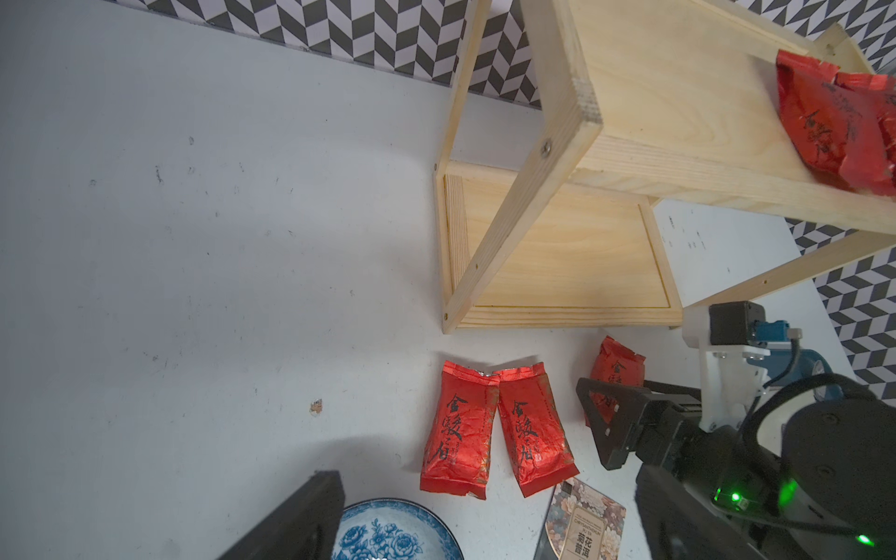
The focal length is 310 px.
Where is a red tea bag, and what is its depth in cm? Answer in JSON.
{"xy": [617, 364], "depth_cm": 32.6}
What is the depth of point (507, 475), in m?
0.286
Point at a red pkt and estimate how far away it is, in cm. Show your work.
Position in the image: (539, 451)
Edges: (504, 436), (559, 418)
Size in the image = √((559 - 504)² + (436 - 418)²) = 58 px
Actual size ≈ 5.2 cm
Depth = focal length × actual size / size in the image = 310 × 5.2 / 58 = 27.8 cm
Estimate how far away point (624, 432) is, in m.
0.248
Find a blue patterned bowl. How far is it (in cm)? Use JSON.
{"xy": [387, 528], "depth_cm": 23.1}
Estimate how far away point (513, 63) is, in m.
0.425
